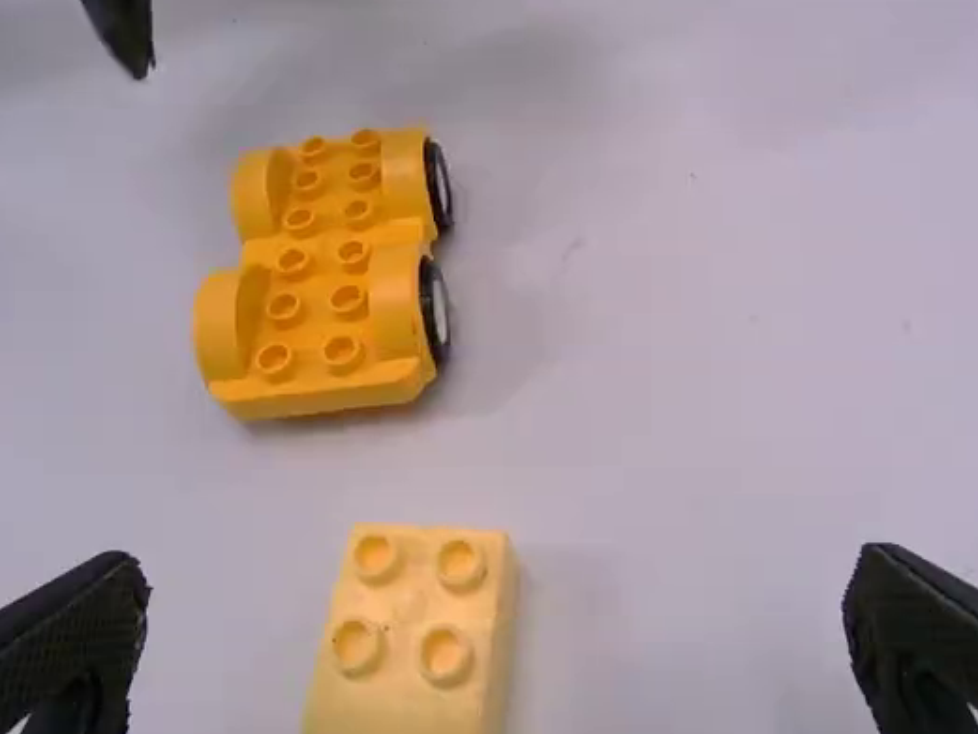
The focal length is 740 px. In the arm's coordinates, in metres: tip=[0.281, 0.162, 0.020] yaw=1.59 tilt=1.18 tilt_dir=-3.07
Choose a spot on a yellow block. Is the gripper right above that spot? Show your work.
Yellow block: pixel (442, 603)
Spot straight below the gripper: (546, 713)
Gap right in the picture ≈ -0.017 m
Gap up in the picture ≈ 0.014 m
Picture right, in the arm's axes = (cos(yaw), sin(yaw)) = (cos(1.59), sin(1.59)) = (-0.019, 1.000)
Picture up, in the arm's axes = (-sin(yaw), cos(yaw)) = (-1.000, -0.019)
Move = gap right × picture right + gap up × picture up = -0.017 × (-0.019, 1.000) + 0.014 × (-1.000, -0.019) = (-0.014, -0.017) m
New position = tip + move = (0.281, 0.162) + (-0.014, -0.017) = (0.267, 0.145) m
Distance to move = √((-0.014)² + (-0.017)²) = 0.022 m
Lined up (within 0.02 m)? 0.022 ≥ 0.02, so no
